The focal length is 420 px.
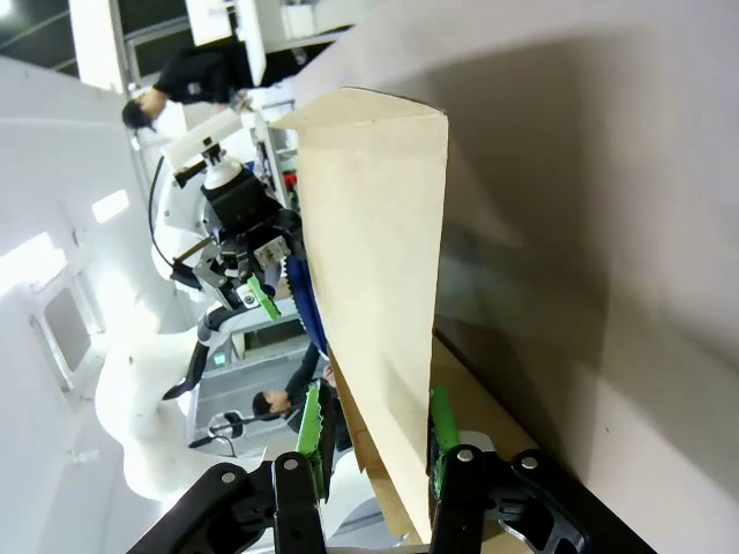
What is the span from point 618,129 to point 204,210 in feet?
1.181

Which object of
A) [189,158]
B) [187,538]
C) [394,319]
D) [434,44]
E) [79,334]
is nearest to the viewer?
[187,538]

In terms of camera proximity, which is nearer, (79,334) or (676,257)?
(676,257)

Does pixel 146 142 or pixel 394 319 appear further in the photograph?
pixel 146 142

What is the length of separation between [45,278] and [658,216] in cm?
306.9

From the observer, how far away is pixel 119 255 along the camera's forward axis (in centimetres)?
362.4

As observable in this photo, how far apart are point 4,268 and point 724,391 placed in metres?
2.753

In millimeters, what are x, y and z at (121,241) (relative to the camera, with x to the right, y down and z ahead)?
(-2517, -461, 3767)

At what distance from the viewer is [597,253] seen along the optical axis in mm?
143

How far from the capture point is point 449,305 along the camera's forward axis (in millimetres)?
310

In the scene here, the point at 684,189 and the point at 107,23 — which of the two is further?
the point at 107,23

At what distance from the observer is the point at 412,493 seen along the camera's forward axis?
0.163 m

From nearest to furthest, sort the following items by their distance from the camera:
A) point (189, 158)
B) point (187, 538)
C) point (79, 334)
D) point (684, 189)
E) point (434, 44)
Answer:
point (187, 538) → point (684, 189) → point (434, 44) → point (189, 158) → point (79, 334)

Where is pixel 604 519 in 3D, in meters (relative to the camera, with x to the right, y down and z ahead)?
(0.049, 0.049, 0.070)

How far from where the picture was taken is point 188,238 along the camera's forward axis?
1.327 feet

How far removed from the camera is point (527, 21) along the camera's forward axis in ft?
0.436

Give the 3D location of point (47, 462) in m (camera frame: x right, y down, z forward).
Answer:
(-1.804, 0.982, 1.720)

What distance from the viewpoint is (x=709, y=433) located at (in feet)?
0.330

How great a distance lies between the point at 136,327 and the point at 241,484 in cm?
420.5

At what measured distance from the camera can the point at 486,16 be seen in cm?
15.4

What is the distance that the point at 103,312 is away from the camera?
3.002 metres

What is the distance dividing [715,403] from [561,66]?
0.416 ft
